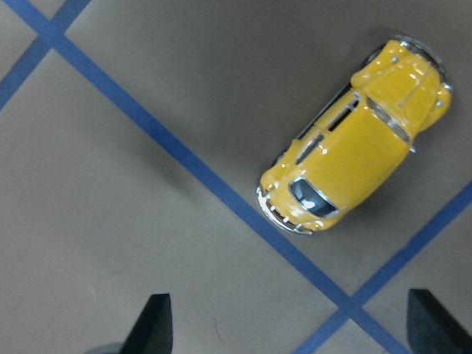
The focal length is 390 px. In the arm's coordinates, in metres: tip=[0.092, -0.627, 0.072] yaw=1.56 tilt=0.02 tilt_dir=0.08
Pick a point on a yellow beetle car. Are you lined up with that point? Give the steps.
Yellow beetle car: pixel (362, 135)
Going straight down, the gripper lands at: (277, 240)
Gap right in the image ≈ 0.041 m
Gap up in the image ≈ 0.065 m
Image right, in the arm's axes = (cos(yaw), sin(yaw)) = (cos(1.56), sin(1.56)) = (0.011, 1.000)
Image up, in the arm's axes = (-sin(yaw), cos(yaw)) = (-1.000, 0.011)
Move = gap right · image right + gap up · image up = 0.041 · (0.011, 1.000) + 0.065 · (-1.000, 0.011) = (-0.065, 0.042) m
New position = tip + move = (0.092, -0.627) + (-0.065, 0.042) = (0.027, -0.585) m
Distance to move = √((-0.065)² + 0.042²) = 0.077 m
Lined up (within 0.02 m)? 0.077 ≥ 0.02, so no
